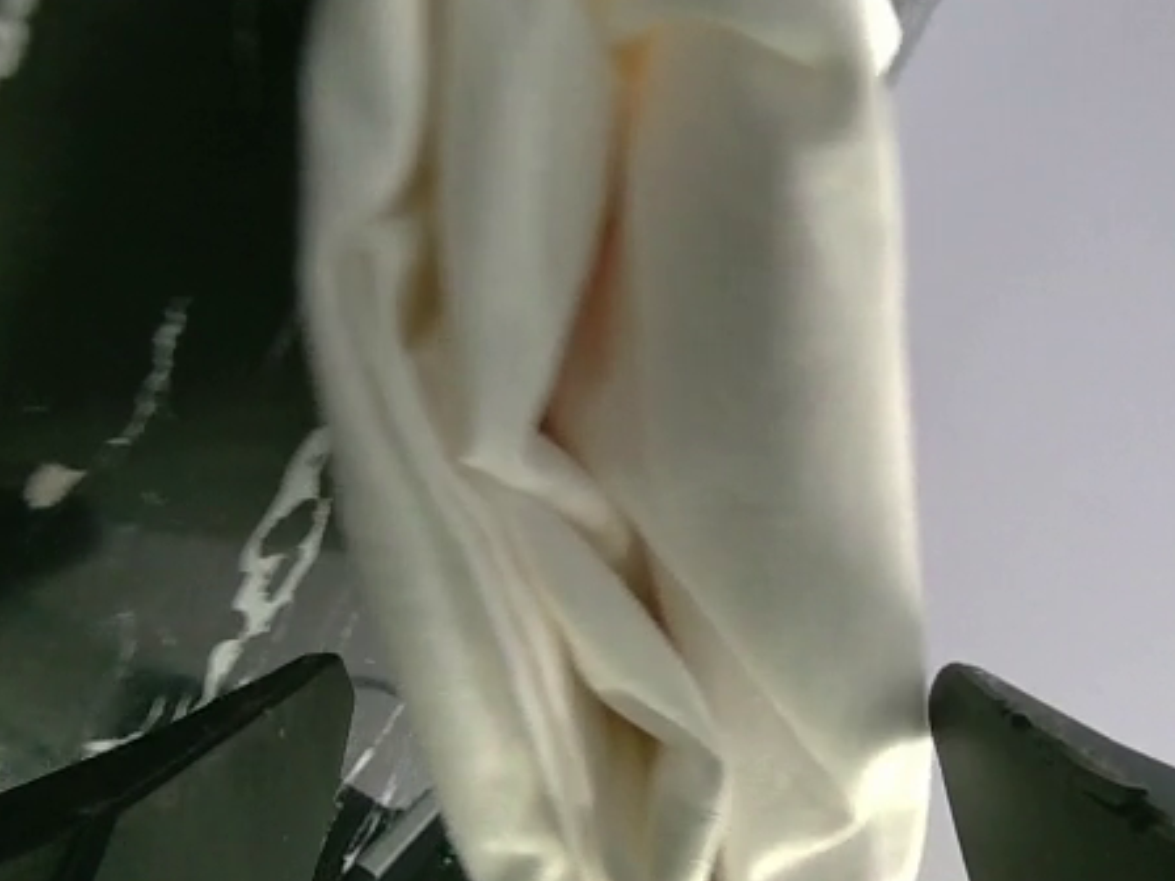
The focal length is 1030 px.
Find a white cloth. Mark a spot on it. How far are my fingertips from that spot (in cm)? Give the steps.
Where the fingertips would meet: pixel (638, 690), depth ≈ 14.9 cm
White cloth: pixel (604, 271), depth ≈ 11.1 cm
Forward = object depth - fingertip depth = 11.1 - 14.9 = -3.8 cm
Right of the fingertips ≈ -0.3 cm
Down from the fingertips ≈ -5.0 cm
Distance = sqrt(forward^2 + right^2 + down^2) = sqrt((-3.8)^2 + (-0.3)^2 + (-5.0)^2) = 6.3 cm
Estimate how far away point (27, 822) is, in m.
0.085
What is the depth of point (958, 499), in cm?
75.0
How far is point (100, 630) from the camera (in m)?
0.127
